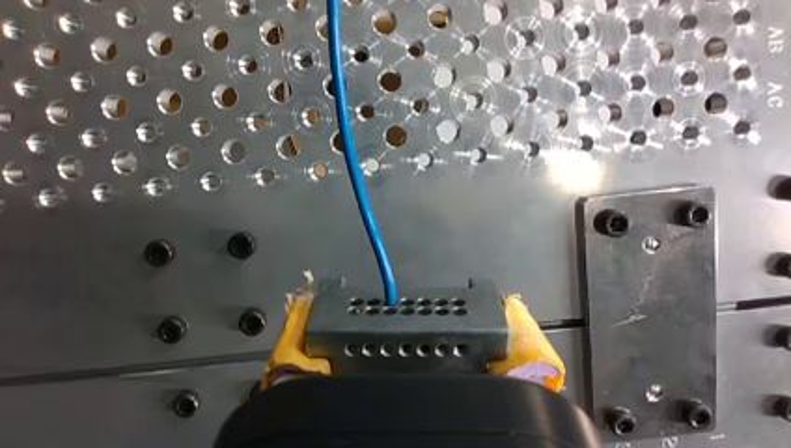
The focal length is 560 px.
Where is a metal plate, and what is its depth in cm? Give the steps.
Position in the image: (646, 308)
Edges: (583, 316), (715, 311)
Span in the image = sqrt((715 - 583)^2 + (316 - 311)^2) = 132 px
Real span: about 5.1 cm
Distance from the camera = focal length * real span / span in the image = 560 * 5.1 / 132 = 21.6 cm
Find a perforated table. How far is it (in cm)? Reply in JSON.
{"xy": [120, 213], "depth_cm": 21.0}
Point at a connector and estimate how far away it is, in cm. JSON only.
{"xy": [405, 323], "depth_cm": 11.2}
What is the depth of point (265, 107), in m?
0.205
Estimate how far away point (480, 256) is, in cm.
21.7
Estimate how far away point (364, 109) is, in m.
0.208
